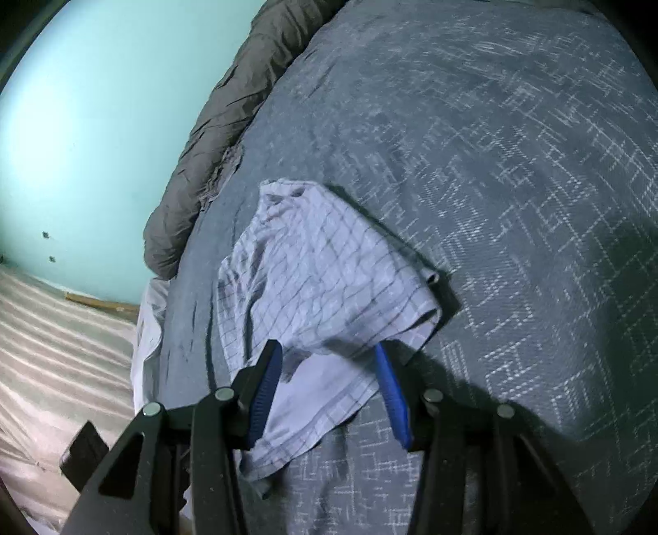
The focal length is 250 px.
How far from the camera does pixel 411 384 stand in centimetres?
8.1

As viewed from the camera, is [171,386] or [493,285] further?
[171,386]

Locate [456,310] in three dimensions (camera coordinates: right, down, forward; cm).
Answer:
(5.5, 1.2, 10.0)

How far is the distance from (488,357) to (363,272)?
7.9 cm

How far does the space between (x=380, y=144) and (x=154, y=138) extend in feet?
4.11

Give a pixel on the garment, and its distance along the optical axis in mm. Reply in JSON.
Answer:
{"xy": [324, 280], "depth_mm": 171}

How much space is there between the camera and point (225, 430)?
61 millimetres

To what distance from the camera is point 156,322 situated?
1.21m

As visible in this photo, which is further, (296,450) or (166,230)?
(166,230)

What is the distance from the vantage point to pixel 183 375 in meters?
0.54

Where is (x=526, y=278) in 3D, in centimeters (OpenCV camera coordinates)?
(7.5, -0.1, 7.5)

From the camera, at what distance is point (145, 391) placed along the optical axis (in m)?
0.95

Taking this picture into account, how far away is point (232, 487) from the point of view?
4.2cm

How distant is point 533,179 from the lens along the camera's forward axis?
0.248ft

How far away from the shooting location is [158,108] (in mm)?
738

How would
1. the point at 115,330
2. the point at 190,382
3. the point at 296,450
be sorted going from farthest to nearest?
1. the point at 115,330
2. the point at 190,382
3. the point at 296,450

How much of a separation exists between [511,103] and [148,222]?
4.757 feet

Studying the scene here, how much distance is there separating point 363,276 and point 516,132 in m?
0.12
